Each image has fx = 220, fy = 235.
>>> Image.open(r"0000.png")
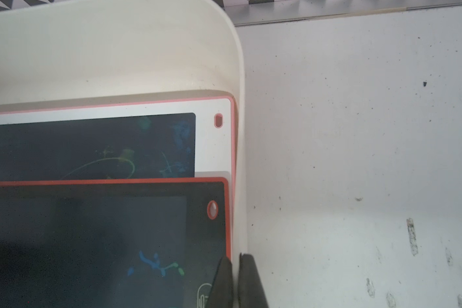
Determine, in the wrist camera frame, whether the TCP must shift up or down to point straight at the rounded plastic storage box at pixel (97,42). up
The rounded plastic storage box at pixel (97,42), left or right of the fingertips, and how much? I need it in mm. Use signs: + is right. -71
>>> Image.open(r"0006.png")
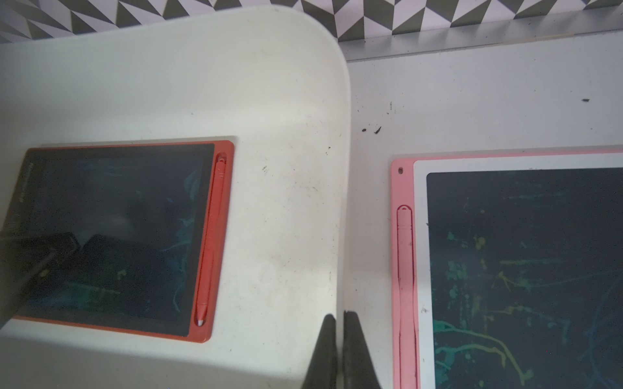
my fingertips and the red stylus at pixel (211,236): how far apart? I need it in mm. 103
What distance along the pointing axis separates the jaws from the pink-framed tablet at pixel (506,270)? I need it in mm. 46
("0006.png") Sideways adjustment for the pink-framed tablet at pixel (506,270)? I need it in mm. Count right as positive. 118
